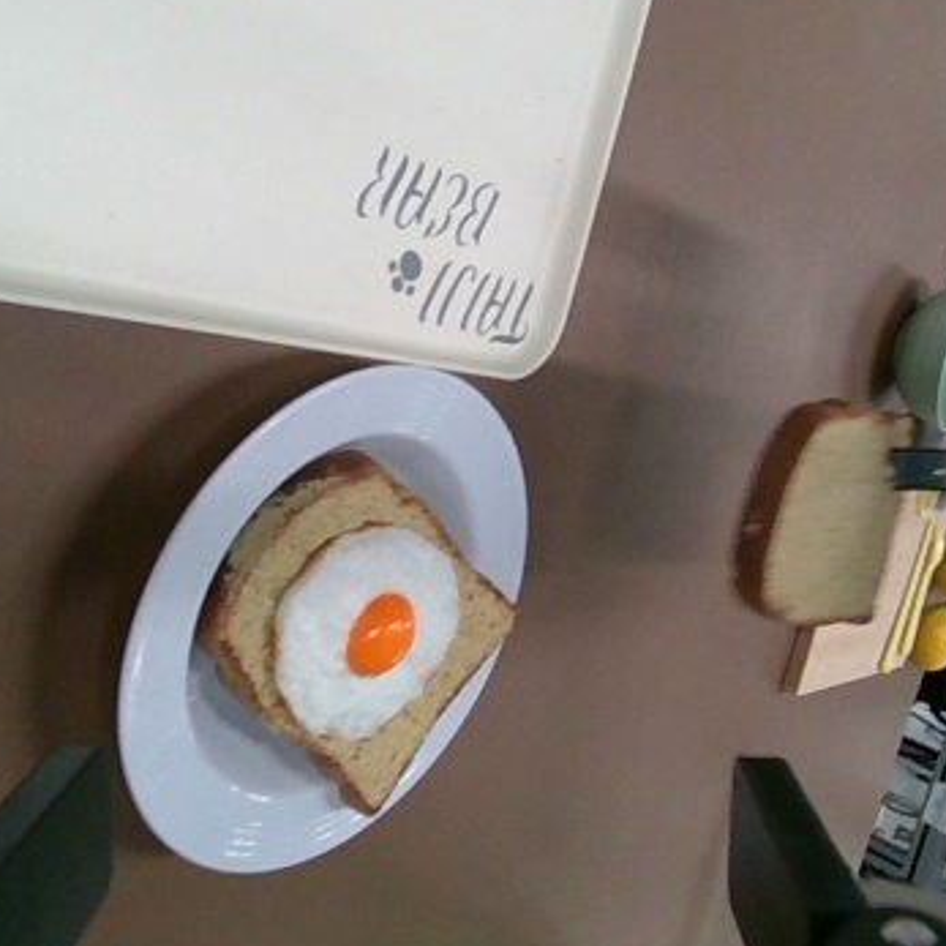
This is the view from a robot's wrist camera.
If the gripper stays put, must the tray seen at <235, 42> move to the right to align with it? Return a boolean.
true
gripper close to the slice: should it move right or left to back off?
right
On screen, is the slice positioned down or up compared with the plate seen at <227, 794>?
up
As seen in the frame, on which horizontal side of the plate seen at <227, 794> are the fingertips?
right
